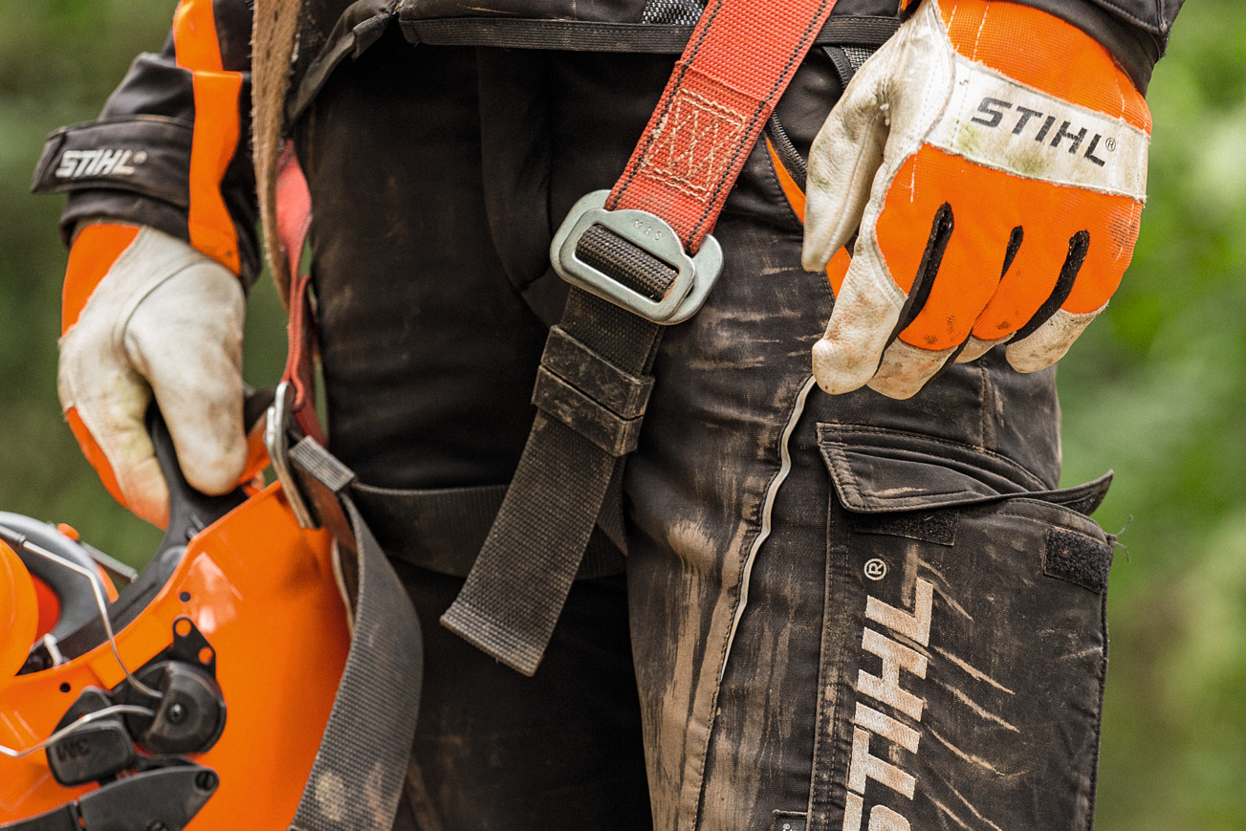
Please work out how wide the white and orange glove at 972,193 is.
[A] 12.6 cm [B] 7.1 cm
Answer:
[A]
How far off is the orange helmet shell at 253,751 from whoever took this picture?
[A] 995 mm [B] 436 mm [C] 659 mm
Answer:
[A]
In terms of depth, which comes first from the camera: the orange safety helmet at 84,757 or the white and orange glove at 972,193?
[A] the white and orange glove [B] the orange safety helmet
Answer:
[A]
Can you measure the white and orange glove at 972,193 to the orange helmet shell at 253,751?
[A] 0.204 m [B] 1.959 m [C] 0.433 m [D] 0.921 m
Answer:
[C]
